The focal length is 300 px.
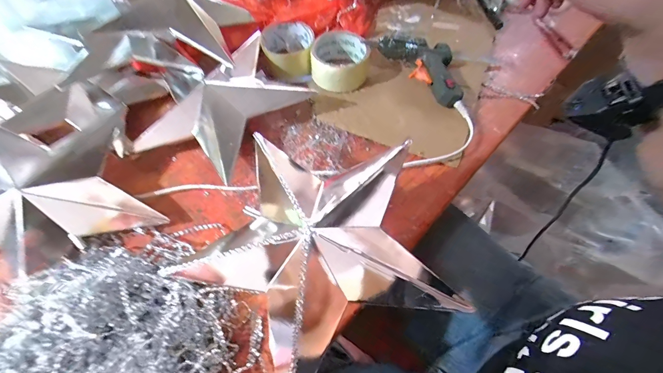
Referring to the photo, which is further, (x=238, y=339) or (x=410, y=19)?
(x=410, y=19)

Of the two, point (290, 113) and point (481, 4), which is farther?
point (481, 4)

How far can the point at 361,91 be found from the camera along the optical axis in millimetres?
436

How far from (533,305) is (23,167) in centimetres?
66.5

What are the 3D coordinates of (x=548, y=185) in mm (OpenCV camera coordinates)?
(527, -3, 724)

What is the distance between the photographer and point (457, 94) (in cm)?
39.7

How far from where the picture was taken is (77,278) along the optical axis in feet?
0.95

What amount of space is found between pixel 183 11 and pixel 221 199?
264mm

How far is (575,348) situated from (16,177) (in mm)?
535

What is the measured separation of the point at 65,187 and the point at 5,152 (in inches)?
3.49

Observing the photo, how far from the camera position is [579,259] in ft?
2.16

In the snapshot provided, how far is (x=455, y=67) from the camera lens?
1.506 feet

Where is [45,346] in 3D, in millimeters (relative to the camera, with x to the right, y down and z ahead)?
(-246, 138, 257)

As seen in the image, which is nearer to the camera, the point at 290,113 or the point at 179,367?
the point at 179,367

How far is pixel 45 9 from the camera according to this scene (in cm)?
46.3

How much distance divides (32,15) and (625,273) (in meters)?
1.18

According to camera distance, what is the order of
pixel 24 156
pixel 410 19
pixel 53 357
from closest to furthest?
pixel 53 357, pixel 24 156, pixel 410 19

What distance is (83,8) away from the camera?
0.47 metres

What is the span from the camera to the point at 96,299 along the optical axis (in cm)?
27.9

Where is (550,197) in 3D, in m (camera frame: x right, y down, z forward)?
(0.526, 0.026, 0.716)

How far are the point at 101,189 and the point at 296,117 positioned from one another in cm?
24.9

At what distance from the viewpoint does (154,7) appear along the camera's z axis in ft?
1.32

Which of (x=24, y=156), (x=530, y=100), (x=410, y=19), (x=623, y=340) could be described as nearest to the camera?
(x=623, y=340)
